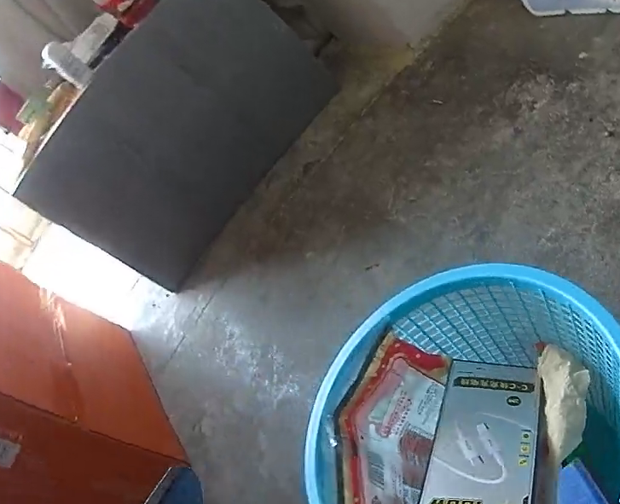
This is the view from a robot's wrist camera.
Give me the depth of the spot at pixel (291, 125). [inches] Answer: 40.9 inches, roughly.
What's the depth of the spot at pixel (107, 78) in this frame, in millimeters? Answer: Maybe 823 millimeters.
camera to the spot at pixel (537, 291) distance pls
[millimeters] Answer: 328 millimeters or so.
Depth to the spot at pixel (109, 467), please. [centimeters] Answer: Its depth is about 70.2 centimeters.
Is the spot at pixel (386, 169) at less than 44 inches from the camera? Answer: Yes
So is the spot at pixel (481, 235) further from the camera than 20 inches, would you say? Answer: Yes
